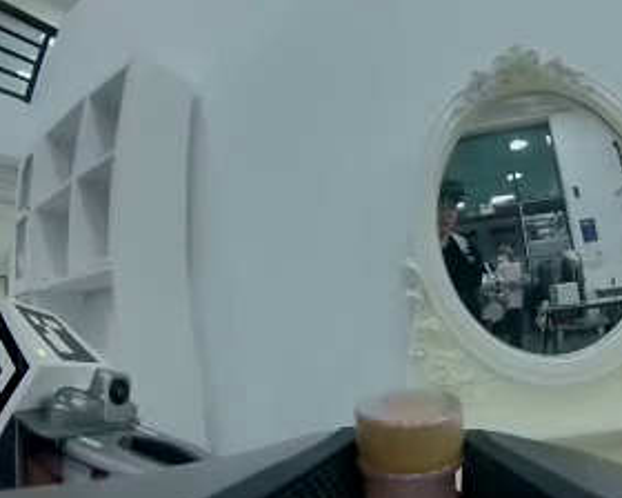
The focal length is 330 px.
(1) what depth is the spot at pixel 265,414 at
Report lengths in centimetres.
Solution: 89.2 centimetres
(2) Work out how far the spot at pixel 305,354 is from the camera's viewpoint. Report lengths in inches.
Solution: 32.7 inches
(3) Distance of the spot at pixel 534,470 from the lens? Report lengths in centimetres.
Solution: 6.0 centimetres
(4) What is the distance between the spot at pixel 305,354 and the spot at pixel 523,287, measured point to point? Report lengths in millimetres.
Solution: 540 millimetres
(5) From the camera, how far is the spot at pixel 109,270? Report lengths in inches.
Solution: 34.5 inches
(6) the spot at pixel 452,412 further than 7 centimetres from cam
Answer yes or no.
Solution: Yes
